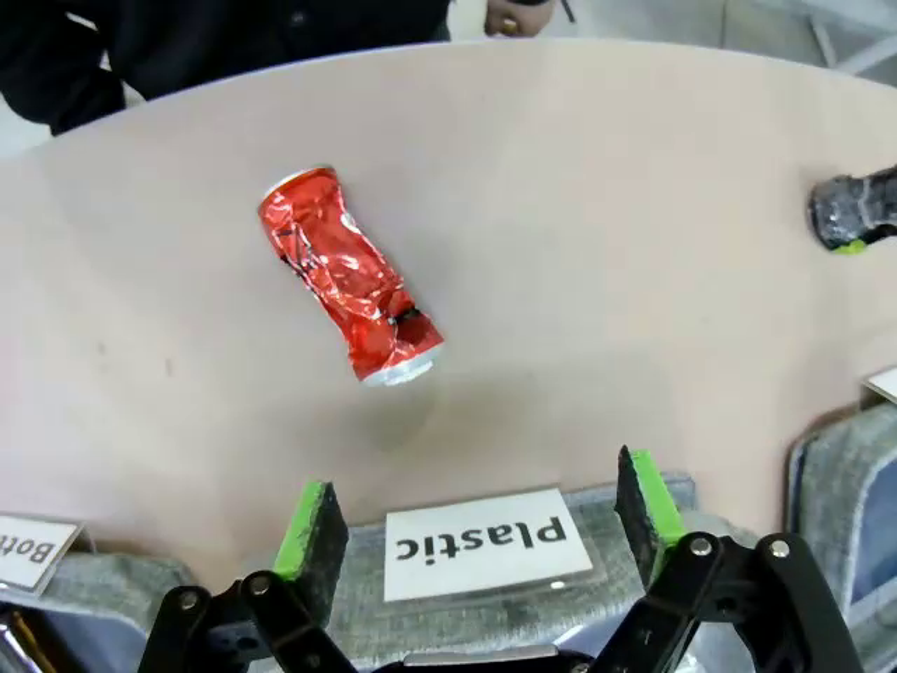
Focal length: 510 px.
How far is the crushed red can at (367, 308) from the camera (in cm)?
27.1
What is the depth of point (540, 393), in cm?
30.9
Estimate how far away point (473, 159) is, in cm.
30.4
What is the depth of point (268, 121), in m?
0.296
